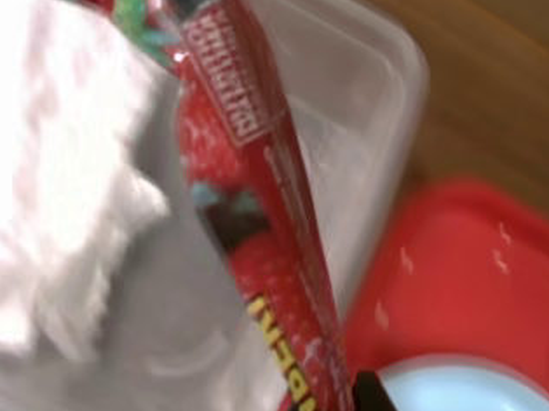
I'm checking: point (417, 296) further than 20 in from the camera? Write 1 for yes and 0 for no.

0

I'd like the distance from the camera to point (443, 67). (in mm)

I'd estimate 347 mm.

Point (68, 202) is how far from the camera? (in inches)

Roughly 10.1 in from the viewpoint.

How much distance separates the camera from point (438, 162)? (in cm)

It's 33.2 cm away.

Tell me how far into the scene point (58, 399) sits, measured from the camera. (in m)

Roughly 0.275 m from the viewpoint.

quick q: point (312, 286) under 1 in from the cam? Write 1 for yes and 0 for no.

0

